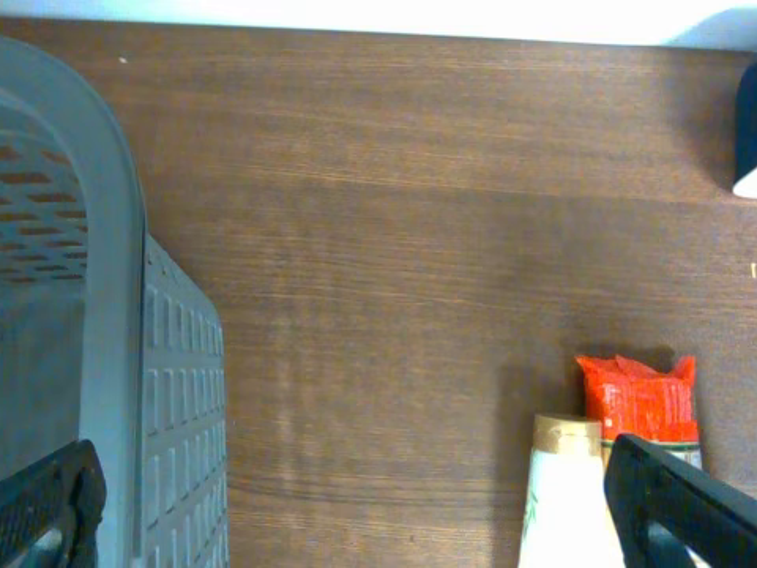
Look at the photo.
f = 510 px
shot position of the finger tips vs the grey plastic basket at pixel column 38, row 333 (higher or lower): lower
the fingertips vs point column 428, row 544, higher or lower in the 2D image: higher
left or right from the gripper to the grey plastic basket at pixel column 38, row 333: left
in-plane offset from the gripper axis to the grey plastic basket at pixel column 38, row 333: 271 millimetres to the left and 154 millimetres down
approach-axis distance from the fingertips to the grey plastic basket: 297 millimetres
